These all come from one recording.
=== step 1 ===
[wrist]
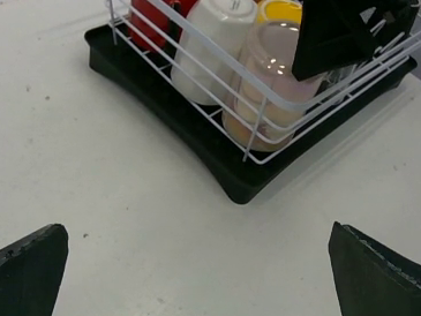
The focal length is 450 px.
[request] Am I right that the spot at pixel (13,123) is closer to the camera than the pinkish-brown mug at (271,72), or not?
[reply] no
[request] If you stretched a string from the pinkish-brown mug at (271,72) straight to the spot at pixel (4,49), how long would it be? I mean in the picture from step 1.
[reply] 36.6 centimeters
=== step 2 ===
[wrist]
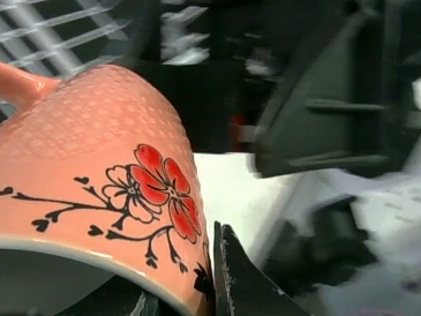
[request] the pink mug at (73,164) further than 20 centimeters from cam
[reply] no
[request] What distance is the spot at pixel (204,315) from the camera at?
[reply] 9.5 centimeters
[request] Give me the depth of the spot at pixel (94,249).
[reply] 8.1 centimeters
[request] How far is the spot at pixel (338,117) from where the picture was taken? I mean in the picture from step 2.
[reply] 18.6 centimeters
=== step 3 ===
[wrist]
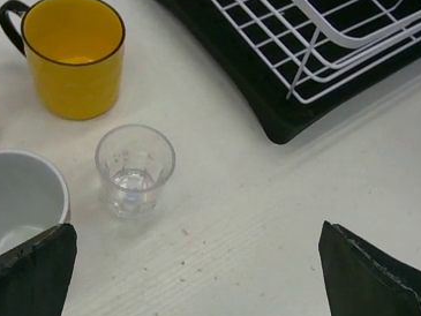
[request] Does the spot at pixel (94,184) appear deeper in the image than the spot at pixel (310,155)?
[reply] no
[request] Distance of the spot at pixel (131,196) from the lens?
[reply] 36.5 centimeters
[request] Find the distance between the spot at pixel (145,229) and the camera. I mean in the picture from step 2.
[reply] 9.2 centimeters
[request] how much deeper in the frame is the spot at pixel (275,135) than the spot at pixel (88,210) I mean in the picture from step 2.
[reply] 5.9 centimeters
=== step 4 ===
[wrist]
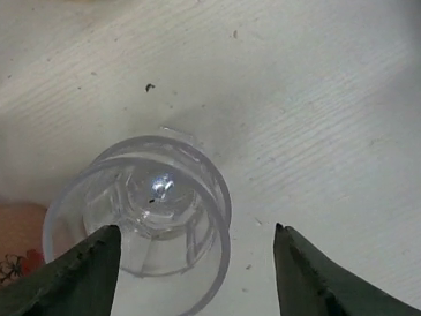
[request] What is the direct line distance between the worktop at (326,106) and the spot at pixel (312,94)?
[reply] 1.1 centimeters
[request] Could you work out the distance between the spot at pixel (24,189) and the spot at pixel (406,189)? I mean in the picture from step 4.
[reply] 21.9 centimeters
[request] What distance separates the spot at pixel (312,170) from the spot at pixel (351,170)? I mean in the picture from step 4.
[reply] 2.2 centimeters
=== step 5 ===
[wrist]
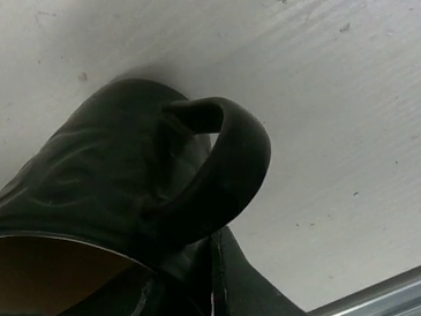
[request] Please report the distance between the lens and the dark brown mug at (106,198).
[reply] 9.8 centimeters
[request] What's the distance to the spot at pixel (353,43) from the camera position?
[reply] 15.7 centimeters
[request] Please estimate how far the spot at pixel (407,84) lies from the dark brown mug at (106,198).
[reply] 12.1 centimeters
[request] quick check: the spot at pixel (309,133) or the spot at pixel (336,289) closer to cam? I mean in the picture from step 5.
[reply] the spot at pixel (309,133)
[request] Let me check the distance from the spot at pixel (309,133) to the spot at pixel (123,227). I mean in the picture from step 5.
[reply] 10.3 centimeters
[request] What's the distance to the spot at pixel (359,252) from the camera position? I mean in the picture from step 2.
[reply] 47.9 centimeters
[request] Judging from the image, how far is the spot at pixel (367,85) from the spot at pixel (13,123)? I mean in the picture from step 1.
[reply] 45.7 centimeters
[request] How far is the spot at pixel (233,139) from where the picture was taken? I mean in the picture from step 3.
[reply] 47.4 centimeters
